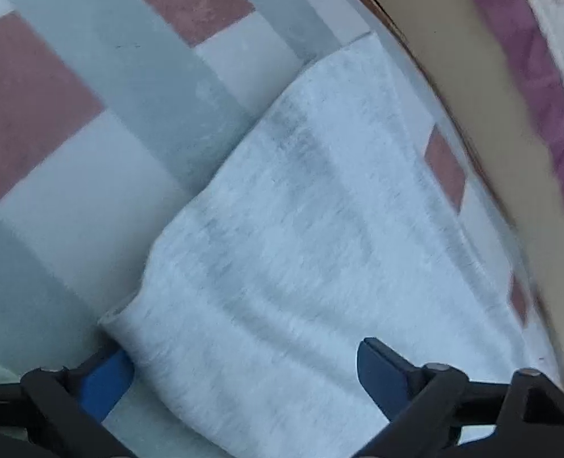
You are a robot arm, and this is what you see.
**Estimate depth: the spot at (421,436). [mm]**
72

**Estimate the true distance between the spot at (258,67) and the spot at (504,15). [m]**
0.287

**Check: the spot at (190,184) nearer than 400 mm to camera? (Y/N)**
Y.

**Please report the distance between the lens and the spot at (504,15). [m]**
0.348

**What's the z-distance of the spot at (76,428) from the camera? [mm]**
68

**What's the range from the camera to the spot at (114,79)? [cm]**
18.1

